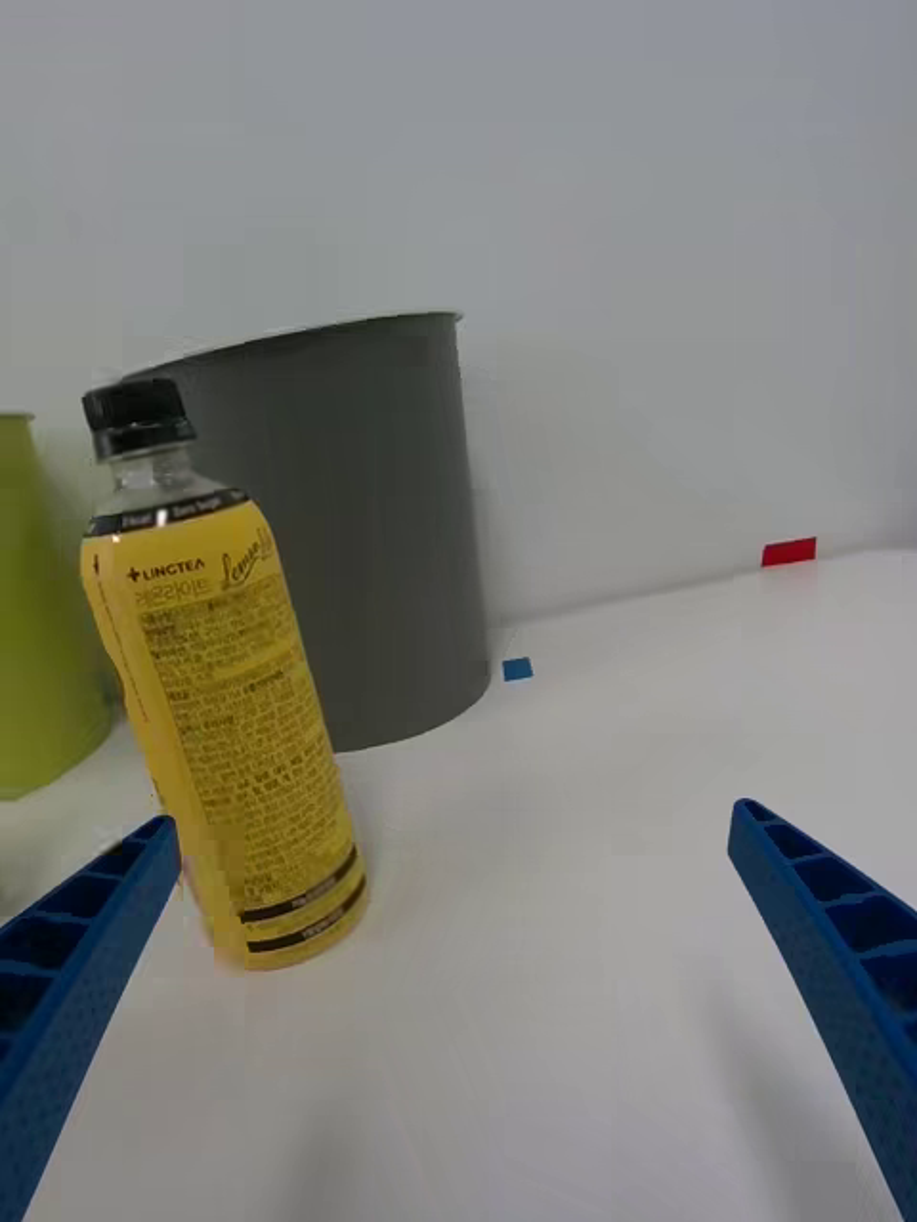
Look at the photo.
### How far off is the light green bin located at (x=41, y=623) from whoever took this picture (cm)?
Around 48.0 centimetres.

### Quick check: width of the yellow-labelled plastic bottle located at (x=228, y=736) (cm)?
Around 5.8 centimetres across.

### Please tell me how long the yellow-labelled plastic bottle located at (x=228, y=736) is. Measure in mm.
close to 204 millimetres

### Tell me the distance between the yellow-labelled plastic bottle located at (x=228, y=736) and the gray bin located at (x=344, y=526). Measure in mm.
About 171 millimetres, straight-line.

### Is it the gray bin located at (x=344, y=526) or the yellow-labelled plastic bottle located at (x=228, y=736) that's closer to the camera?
It's the yellow-labelled plastic bottle.

